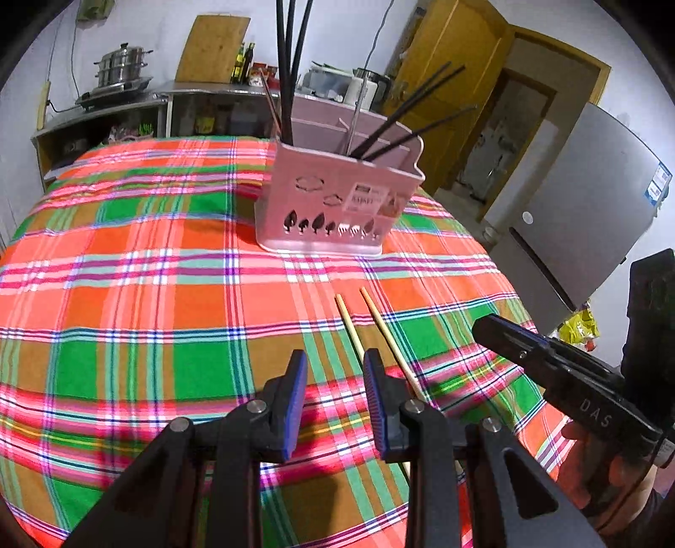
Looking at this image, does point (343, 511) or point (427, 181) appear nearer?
point (343, 511)

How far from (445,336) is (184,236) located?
0.912ft

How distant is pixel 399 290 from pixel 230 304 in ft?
0.56

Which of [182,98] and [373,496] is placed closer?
[373,496]

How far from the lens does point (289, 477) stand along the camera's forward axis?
128 millimetres

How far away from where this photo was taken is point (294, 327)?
0.20 metres

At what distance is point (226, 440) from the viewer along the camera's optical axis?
6.1 centimetres

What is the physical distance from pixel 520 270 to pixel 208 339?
1.16 meters

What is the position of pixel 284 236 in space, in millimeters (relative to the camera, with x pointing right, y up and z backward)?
(-48, 52, -246)

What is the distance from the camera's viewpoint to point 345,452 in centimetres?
14.9

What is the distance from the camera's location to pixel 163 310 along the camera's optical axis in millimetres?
168

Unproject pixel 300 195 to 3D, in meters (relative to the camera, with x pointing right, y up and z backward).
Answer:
(-0.029, 0.081, -0.213)

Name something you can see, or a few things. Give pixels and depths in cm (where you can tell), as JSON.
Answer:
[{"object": "grey fridge", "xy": [591, 219]}, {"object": "steamer pot", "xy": [120, 63]}, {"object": "yellow door", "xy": [443, 84]}, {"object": "cutting board", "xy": [213, 49]}, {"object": "pink utensil holder", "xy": [338, 202], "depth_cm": 22.9}]

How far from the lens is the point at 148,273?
181mm

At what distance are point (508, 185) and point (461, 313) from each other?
2.91 meters

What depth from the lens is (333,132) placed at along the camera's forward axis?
0.21m

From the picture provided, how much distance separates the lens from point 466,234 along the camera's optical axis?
0.42 meters
